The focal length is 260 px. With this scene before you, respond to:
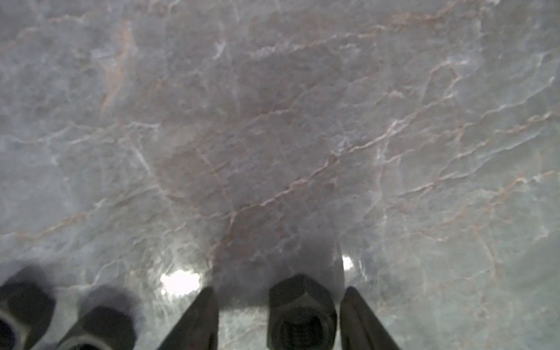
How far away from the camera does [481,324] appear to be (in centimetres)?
10.9

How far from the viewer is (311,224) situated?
0.310ft

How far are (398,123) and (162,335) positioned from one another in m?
0.113

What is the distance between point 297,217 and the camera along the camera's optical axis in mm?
94

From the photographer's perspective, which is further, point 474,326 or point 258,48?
point 474,326

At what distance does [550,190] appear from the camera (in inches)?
3.81

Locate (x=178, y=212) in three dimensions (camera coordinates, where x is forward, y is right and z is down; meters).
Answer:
(0.091, -0.035, 0.012)

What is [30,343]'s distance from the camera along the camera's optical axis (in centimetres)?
9.1

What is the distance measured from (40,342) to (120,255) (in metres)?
0.047

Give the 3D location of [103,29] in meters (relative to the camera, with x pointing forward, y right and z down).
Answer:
(0.076, -0.054, -0.041)

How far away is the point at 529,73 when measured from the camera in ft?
0.284

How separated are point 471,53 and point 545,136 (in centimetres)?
4.0

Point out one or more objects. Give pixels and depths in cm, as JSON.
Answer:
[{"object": "nut", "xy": [301, 318], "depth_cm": 9.6}]

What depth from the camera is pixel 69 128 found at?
3.23 inches

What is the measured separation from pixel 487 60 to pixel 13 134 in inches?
6.14

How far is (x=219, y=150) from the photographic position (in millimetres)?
86

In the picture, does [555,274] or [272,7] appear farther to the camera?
[555,274]
